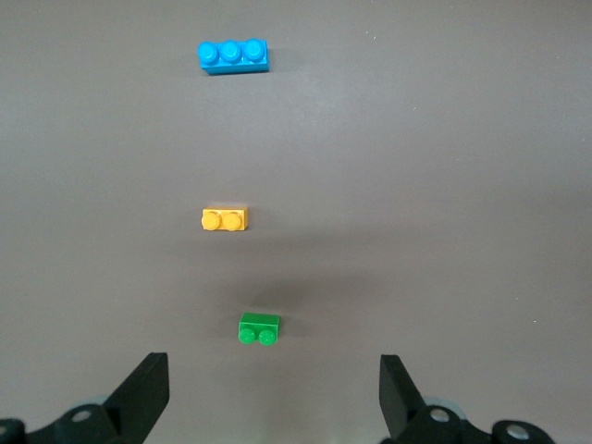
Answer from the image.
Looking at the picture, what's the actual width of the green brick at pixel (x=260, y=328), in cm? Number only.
4.5

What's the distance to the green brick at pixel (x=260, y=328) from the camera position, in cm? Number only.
57.1

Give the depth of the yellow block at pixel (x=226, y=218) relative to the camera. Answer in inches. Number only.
21.0

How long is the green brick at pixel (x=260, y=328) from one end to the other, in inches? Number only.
2.6

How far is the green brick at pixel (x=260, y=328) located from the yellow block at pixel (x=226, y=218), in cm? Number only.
18.5

